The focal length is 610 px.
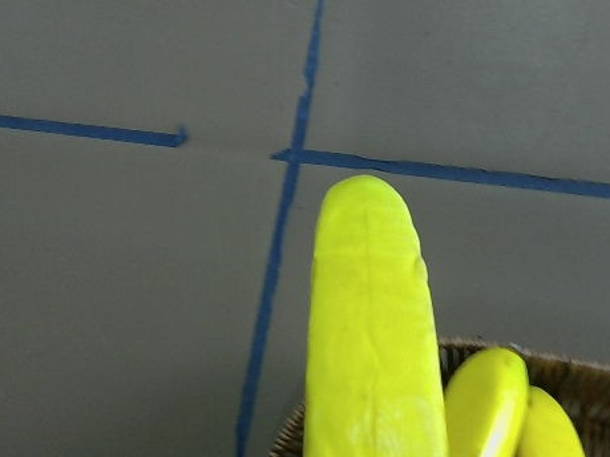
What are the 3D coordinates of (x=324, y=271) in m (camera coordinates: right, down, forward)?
(0.005, 0.011, 0.150)

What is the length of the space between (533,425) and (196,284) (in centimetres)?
24.3

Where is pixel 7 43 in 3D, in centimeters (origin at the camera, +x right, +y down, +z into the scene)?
(-25.0, -15.6, 52.2)

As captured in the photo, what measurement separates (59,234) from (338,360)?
15.64 inches

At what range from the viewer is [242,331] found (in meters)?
0.427

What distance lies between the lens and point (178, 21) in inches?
19.23

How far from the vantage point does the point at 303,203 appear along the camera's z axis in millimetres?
435

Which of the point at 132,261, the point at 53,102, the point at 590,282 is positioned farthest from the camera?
the point at 53,102

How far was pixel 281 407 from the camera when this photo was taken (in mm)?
411

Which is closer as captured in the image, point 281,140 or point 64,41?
point 281,140

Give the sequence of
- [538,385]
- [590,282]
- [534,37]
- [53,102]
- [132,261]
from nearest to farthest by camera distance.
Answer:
1. [538,385]
2. [590,282]
3. [534,37]
4. [132,261]
5. [53,102]

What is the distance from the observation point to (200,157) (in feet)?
1.512

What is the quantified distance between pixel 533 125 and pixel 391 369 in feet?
1.080

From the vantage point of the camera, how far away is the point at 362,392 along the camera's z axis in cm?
12.3

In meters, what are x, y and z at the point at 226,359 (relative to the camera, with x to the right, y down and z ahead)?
(-0.054, 0.091, 0.426)

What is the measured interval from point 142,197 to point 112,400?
14.9cm

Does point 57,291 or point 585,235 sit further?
point 57,291

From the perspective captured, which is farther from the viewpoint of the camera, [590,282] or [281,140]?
[281,140]

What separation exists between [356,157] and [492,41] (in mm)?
124

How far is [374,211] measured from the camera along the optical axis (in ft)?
0.518

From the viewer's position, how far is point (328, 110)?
445 millimetres

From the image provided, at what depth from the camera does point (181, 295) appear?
443 mm

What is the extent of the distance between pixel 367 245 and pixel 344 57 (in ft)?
1.074
